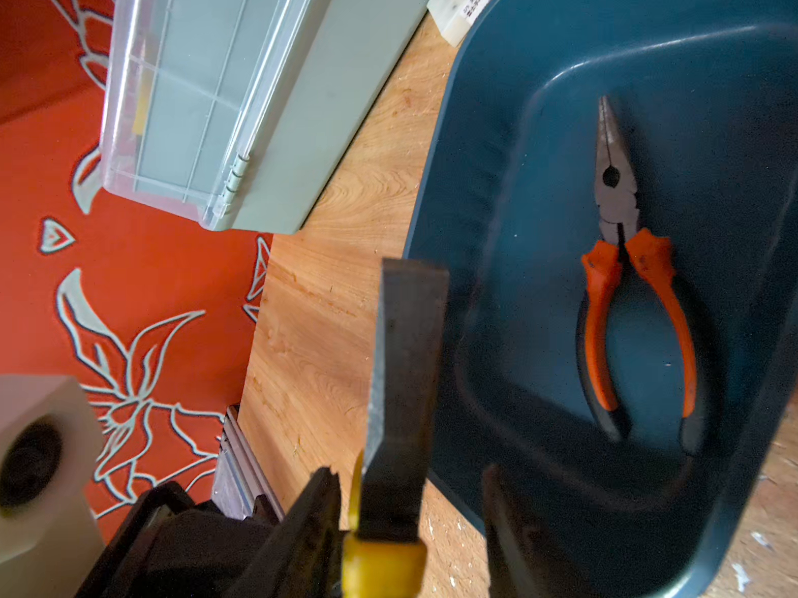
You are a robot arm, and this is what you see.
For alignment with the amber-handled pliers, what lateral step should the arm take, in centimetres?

right 10.8 centimeters

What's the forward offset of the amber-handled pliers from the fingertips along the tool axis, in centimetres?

around 8.5 centimeters

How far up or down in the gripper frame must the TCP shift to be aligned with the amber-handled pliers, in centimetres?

up 3.4 centimeters

